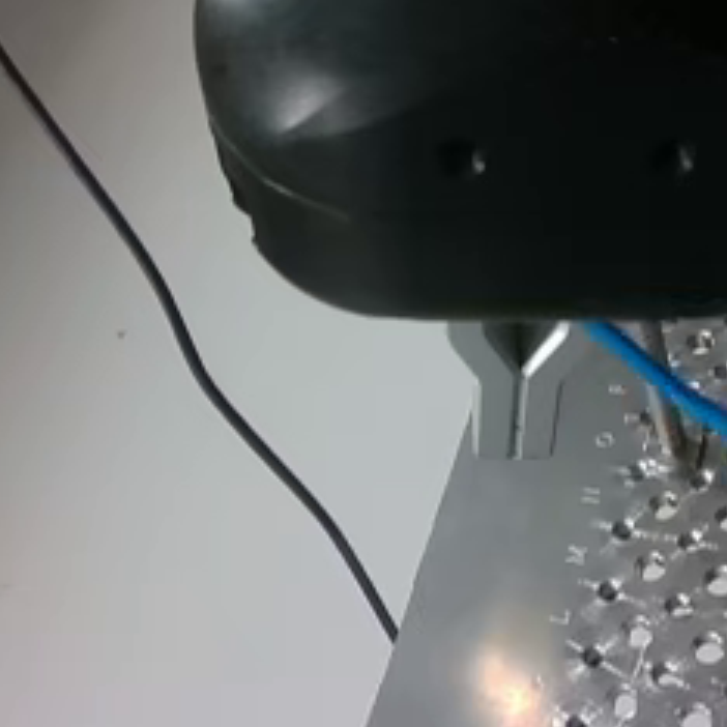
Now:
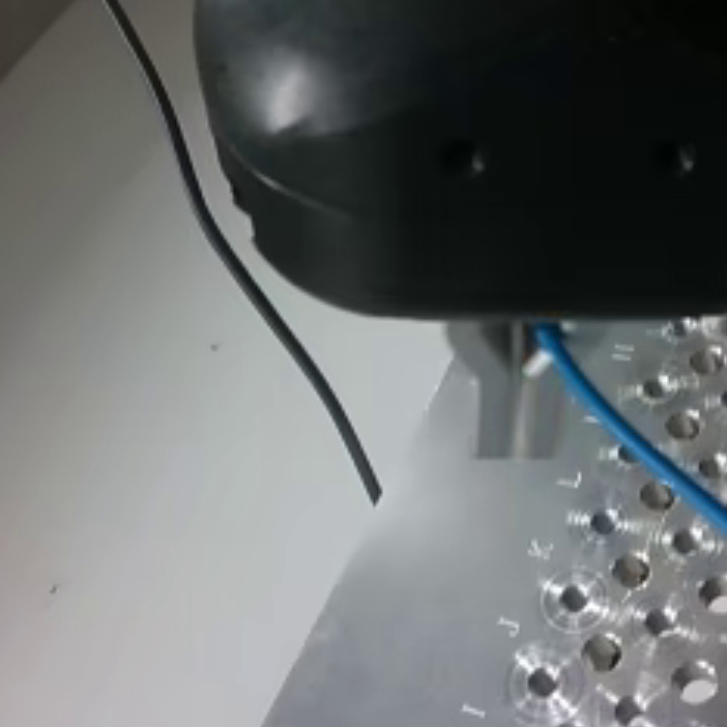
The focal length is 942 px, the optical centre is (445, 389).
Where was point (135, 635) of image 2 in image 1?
[74, 632]
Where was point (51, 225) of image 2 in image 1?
out of view
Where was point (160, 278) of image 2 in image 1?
[52, 261]
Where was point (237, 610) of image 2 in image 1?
[176, 599]
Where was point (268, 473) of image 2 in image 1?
[192, 461]
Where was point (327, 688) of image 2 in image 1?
out of view
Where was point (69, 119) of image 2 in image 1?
out of view
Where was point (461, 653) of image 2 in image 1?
out of view
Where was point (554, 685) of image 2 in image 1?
out of view
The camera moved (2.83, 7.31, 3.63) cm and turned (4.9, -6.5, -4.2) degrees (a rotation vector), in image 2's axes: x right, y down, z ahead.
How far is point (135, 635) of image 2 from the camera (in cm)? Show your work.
Same point in image 1: (74, 632)
Lens distortion: small
Corrected for the turn = (74, 632) rotated by (-4.9, 6.5, 4.2) degrees = (166, 685)
Disparity in y = 685 − 635 = 50 px
Pixels from centre = 685 − 389 = 296 px
Depth = (focal length × move down − pixels from centre × move ahead) ÷ disparity = (942 × 7.31 − 296 × 3.63) ÷ 50 = (6886.02 − 1074.48) ÷ 50 = 5811.54 ÷ 50 = 116.2 cm
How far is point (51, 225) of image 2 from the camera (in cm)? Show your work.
Same point in image 1: out of view, so can't triangulate
Depth ≈ 183.4 cm
